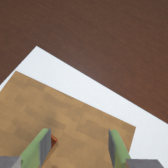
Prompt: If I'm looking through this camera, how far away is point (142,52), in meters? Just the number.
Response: 1.378

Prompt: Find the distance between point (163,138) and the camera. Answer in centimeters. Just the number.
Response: 26.8

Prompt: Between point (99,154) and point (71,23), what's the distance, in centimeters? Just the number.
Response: 143.5

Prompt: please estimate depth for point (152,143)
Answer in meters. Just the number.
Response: 0.262

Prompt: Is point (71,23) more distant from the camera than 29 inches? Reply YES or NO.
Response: YES

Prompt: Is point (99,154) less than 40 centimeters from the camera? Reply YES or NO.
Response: YES

